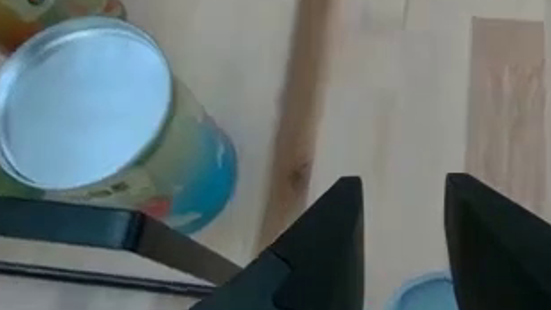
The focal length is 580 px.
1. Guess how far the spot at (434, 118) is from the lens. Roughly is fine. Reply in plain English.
In this image, the depth of the spot at (434, 118) is roughly 13in.
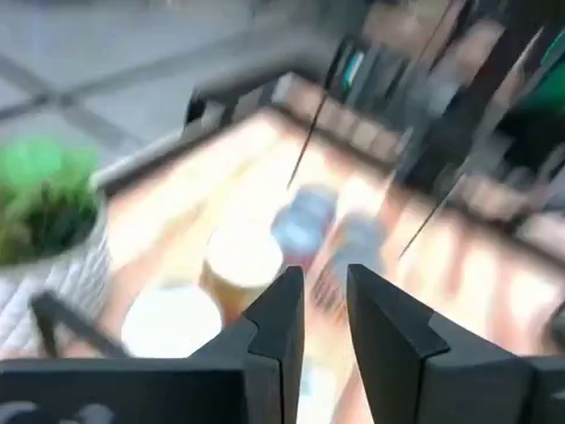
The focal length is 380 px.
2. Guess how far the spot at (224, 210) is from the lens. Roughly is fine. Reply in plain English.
In this image, the depth of the spot at (224, 210) is roughly 23in.
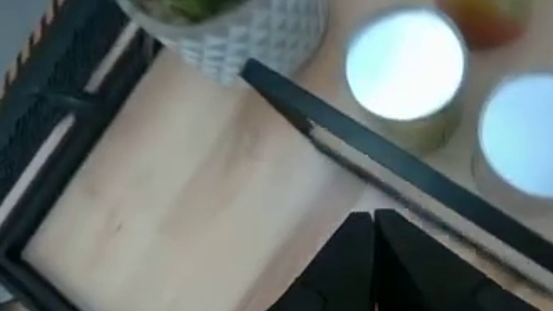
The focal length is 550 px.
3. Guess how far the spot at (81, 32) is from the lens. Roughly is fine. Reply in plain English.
In this image, the depth of the spot at (81, 32) is roughly 20in.
